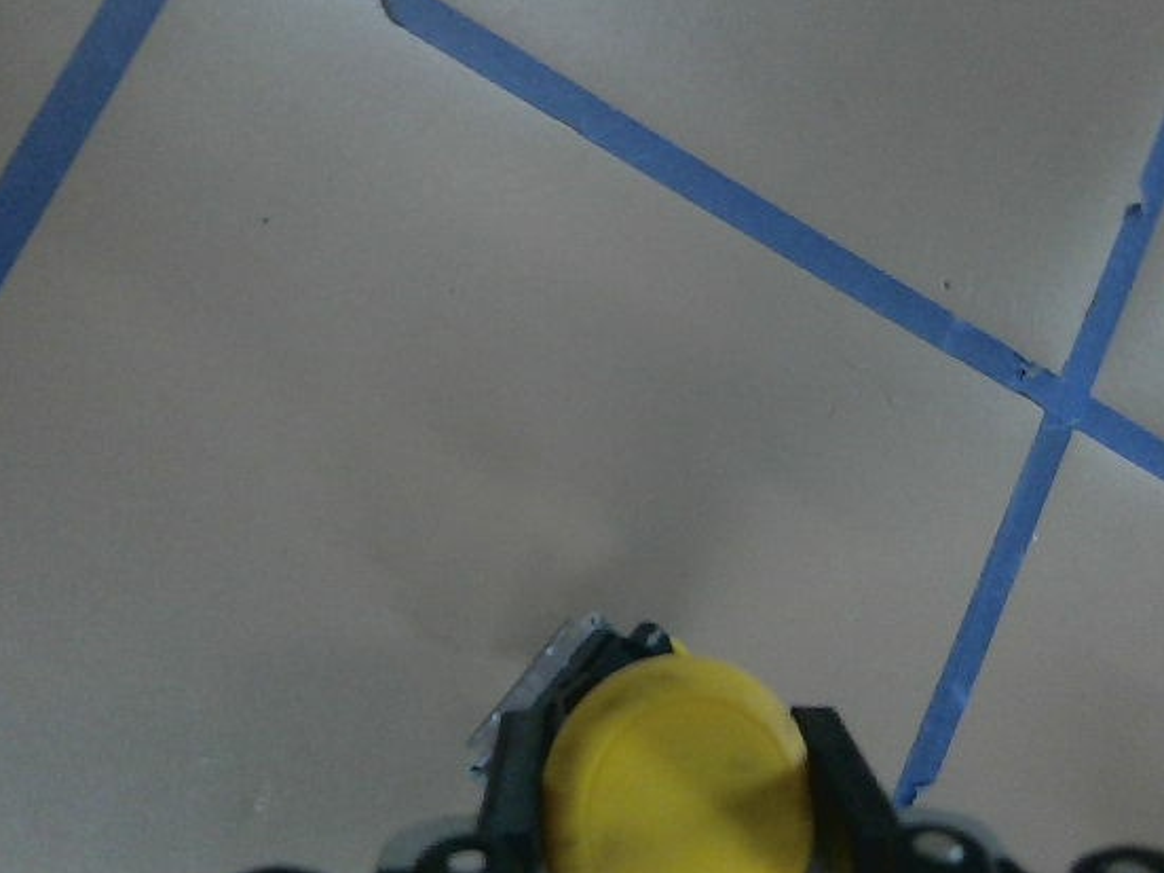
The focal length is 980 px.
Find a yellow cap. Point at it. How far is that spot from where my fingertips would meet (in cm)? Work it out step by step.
Where the fingertips would meet: at (668, 775), depth ≈ 16.0 cm
Yellow cap: at (679, 808), depth ≈ 13.5 cm
Forward = object depth − fingertip depth = 13.5 − 16.0 = -2.5 cm
Right of the fingertips ≈ 0.0 cm
Down from the fingertips ≈ -0.4 cm
Distance = √(forward² + right² + down²) = √((-2.5)² + 0.0² + (-0.4)²) = 2.5 cm
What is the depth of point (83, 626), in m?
0.207
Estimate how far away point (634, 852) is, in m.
0.133
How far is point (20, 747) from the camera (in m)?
0.203
